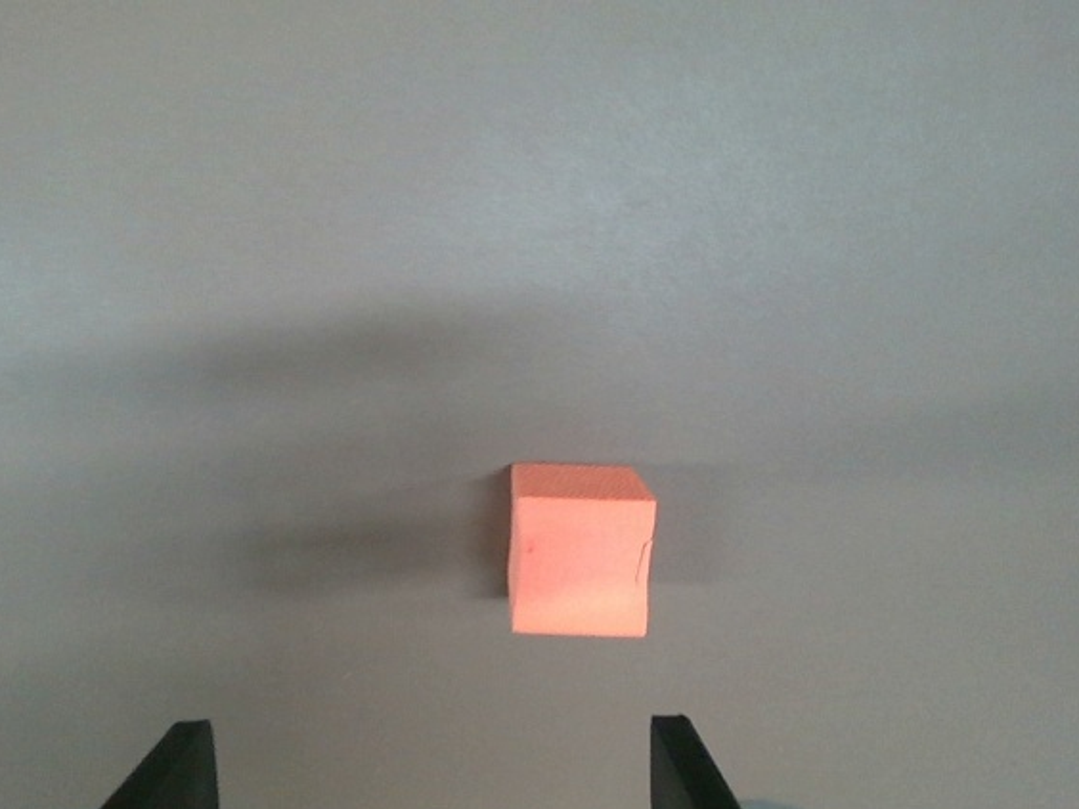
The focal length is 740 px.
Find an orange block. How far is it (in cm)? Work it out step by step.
Pixel: (580, 549)
Edges: (577, 636), (583, 466)
Size in the image = sqrt((583 - 577)^2 + (636 - 466)^2) = 170 px
True size: about 8.1 cm
Depth = focal length * true size / size in the image = 740 * 8.1 / 170 = 35.3 cm
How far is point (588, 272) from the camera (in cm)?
35.0
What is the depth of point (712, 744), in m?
0.414
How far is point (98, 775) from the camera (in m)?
0.427
